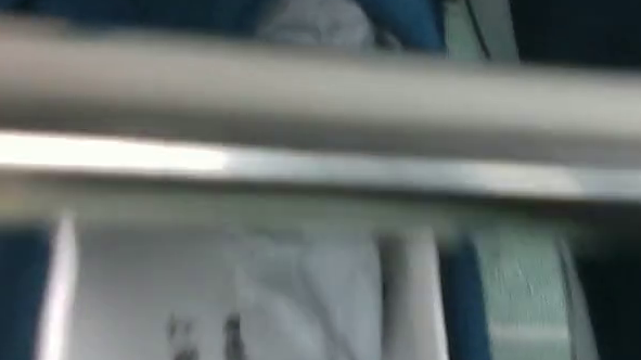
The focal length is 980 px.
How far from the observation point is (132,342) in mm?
164

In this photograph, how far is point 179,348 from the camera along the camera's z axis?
166 millimetres

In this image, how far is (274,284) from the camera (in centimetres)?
16.8

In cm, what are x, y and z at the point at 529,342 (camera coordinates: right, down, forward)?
(6.1, 4.8, 28.1)

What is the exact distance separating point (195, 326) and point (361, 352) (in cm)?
2.8

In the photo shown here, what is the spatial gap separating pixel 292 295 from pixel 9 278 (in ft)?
0.15

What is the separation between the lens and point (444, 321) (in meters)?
0.14

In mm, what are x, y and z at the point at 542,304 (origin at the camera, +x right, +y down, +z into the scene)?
(66, 37, 285)

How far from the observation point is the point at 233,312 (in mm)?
169

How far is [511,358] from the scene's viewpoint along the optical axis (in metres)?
0.28

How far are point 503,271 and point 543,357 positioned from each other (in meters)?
0.03

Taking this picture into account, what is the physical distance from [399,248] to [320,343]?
24mm

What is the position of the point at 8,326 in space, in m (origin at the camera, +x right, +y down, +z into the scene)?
(-0.040, 0.019, 0.134)

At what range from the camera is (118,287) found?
6.44 inches

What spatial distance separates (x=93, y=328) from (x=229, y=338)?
2.2 cm

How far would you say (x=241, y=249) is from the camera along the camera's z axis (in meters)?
0.17

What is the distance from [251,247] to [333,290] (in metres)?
0.02

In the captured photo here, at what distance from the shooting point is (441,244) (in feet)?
0.48
